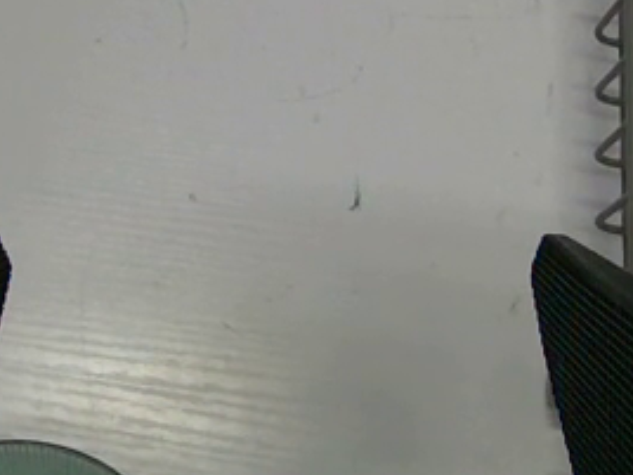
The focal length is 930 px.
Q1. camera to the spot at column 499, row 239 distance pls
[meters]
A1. 0.401 meters

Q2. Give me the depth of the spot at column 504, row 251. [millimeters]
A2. 400 millimeters

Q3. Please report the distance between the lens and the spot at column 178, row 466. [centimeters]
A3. 35.5 centimeters

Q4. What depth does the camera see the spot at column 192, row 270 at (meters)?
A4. 0.379 meters

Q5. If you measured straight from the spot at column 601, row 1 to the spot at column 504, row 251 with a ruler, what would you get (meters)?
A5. 0.144 meters

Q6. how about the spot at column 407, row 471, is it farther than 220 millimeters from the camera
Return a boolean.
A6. true

